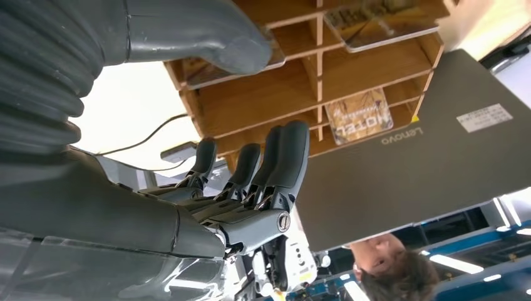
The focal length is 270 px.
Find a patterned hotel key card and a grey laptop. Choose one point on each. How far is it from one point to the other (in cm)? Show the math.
Patterned hotel key card: at (359, 116), depth ≈ 23.7 cm
Grey laptop: at (407, 170), depth ≈ 36.2 cm
Gap in the image plane ≈ 12.3 cm
Depth gap = 36.2 - 23.7 = 12.5 cm
Distance = √(gap in the image plane² + depth gap²) = √(12.3² + 12.5²) = 17.5 cm
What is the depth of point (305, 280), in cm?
198.8
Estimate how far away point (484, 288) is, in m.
3.510
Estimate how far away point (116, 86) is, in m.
0.307
